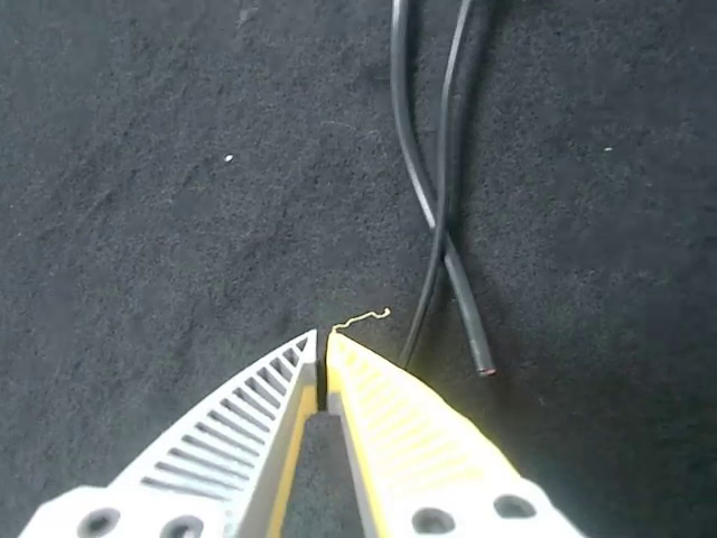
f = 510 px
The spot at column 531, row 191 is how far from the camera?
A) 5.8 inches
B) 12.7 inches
A
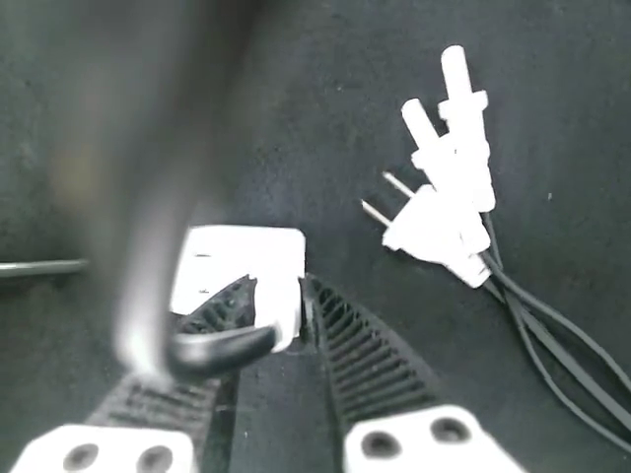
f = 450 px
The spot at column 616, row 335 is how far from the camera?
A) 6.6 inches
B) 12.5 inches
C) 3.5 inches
A
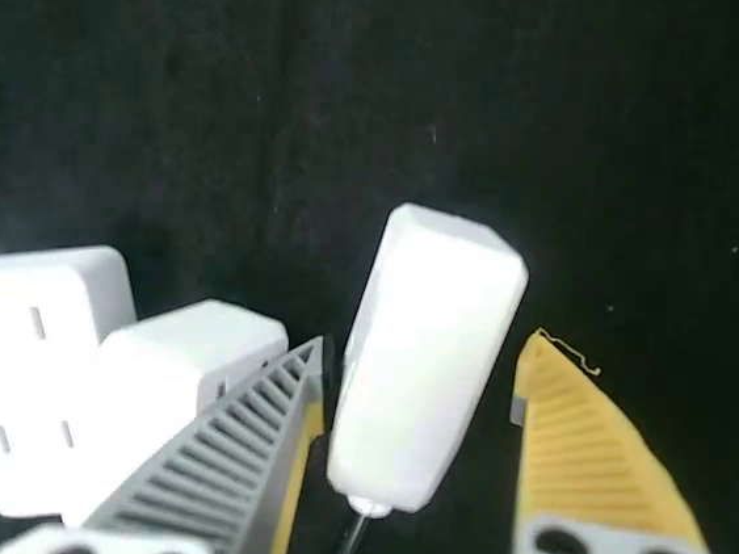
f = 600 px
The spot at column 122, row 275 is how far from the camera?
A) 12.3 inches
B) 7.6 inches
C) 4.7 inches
C
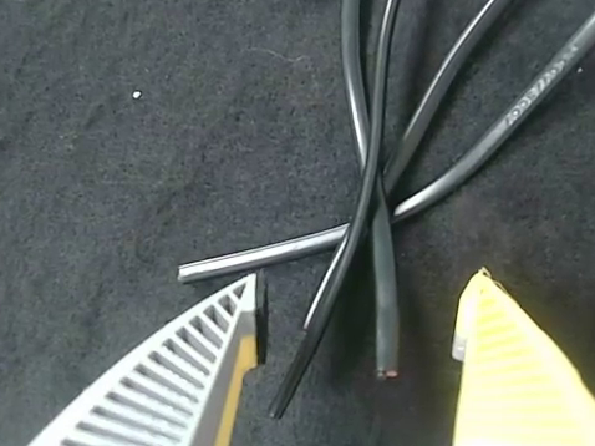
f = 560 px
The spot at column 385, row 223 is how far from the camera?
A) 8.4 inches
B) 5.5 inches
B
